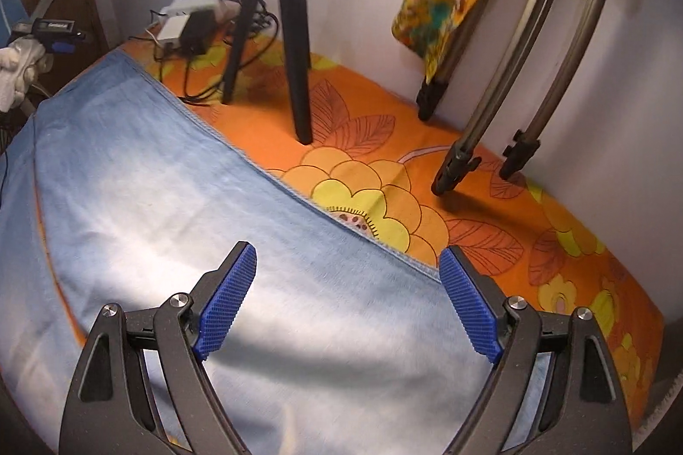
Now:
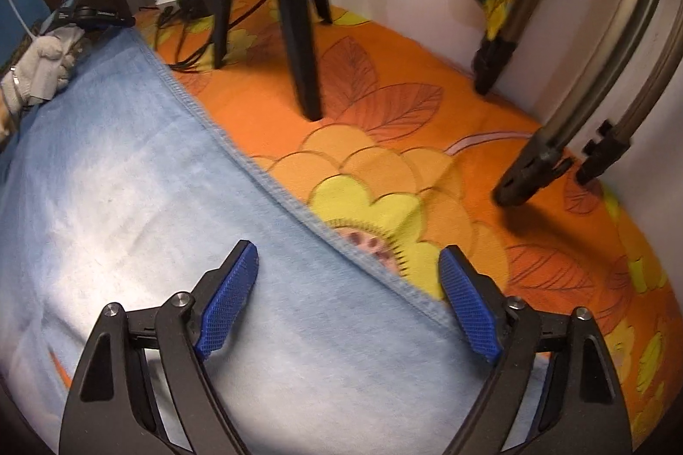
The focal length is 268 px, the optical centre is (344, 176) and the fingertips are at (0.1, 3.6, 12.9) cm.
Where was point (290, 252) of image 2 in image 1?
[304, 226]
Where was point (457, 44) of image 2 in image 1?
[405, 85]
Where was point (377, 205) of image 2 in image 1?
[355, 197]
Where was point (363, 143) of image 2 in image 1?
[342, 158]
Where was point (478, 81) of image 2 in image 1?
[421, 111]
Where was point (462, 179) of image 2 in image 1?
[411, 179]
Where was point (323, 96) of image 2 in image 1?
[312, 126]
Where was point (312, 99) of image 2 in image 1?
[306, 127]
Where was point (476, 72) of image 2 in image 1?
[419, 105]
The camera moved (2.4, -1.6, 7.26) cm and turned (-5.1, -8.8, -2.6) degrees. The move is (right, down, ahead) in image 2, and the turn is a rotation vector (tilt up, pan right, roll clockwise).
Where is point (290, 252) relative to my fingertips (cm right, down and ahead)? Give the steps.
Match in image 1: (304, 226)
Lens distortion: small
With the camera's turn undone = (304, 226) rotated by (5.1, 8.8, 2.6) degrees = (344, 200)
Shift in x = 344 - 290 = 54 px
Pixels from centre = 344 - 344 = 0 px
Depth = (focal length × move right - pixels from centre × move ahead) / shift = (268 × 2.4 - 0 × 7.26) / 54 = (643.2 - 0) / 54 = 643.2 / 54 = 11.9 cm
Right of the camera ≈ -2.5 cm
Down from the camera ≈ 3.5 cm
Offset = (right, down, depth) - fingertips = (-2.5, 3.5, 11.9) - (0.1, 3.6, 12.9) = (-2.6, -0.1, -1.0) cm
If I closed now, would that point be between the fingertips? maybe
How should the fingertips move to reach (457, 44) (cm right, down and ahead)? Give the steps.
Match in image 1: (405, 85)
Lens distortion: too large to triangulate
Depth by eye ≈ 17.3 cm
Right of the camera ≈ 8.5 cm
Down from the camera ≈ -10.0 cm
Offset = (right, down, depth) - fingertips = (8.5, -10.0, 17.3) - (0.1, 3.6, 12.9) = (8.4, -13.6, 4.4) cm
If I closed now, would that point be between the fingertips? no
